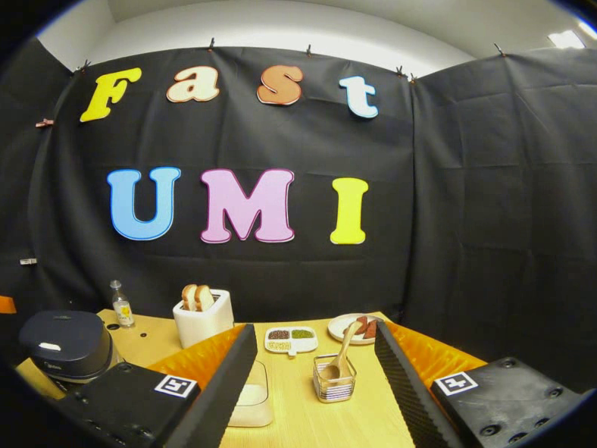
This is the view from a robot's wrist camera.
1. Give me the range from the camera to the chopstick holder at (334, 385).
I'd say 36.7cm.
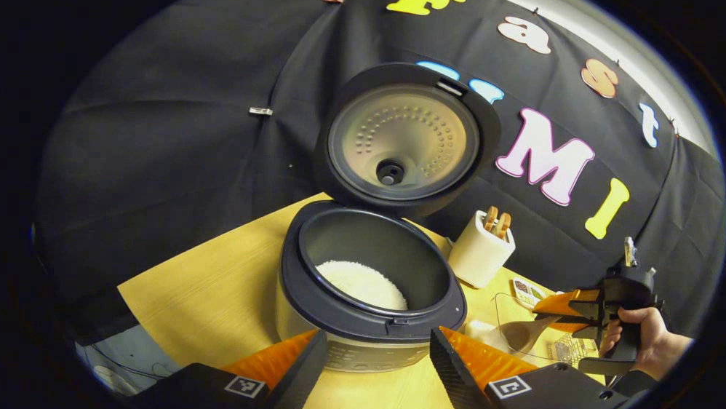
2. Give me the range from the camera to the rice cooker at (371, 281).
I'd say 34.9cm.
